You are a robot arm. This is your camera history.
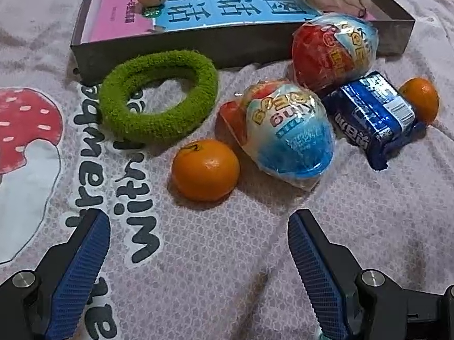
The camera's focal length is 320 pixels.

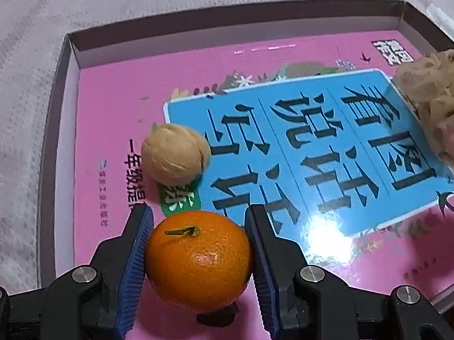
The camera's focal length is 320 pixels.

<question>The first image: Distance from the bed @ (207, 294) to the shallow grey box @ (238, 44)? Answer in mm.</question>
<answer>173 millimeters</answer>
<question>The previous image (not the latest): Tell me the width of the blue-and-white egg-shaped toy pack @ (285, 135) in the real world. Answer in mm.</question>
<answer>50 millimeters</answer>
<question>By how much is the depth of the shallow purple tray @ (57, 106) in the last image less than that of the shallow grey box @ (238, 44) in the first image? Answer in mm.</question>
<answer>61 millimeters</answer>
